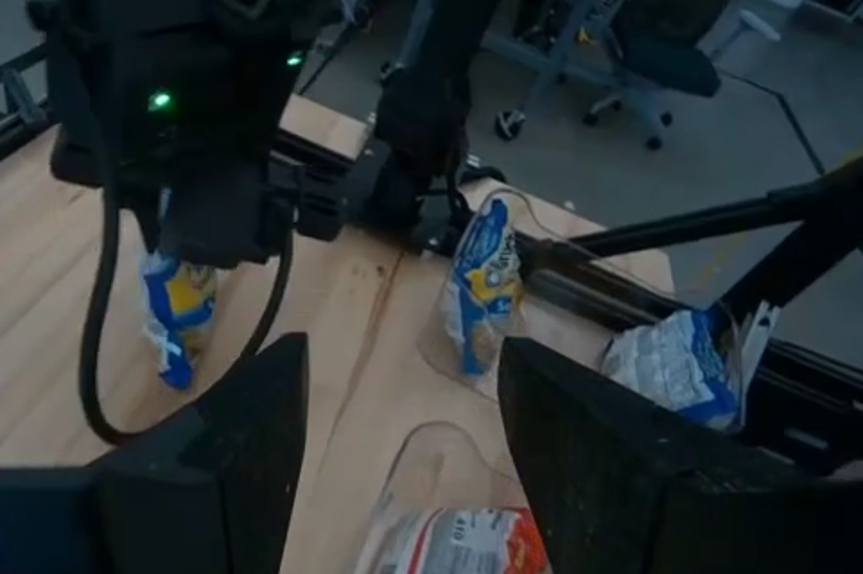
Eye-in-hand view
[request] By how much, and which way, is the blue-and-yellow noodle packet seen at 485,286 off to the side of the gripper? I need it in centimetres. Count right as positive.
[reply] 9.4
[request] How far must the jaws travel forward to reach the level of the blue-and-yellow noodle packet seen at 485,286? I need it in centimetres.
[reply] 35.7
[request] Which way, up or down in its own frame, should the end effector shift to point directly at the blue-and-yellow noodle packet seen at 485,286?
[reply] down
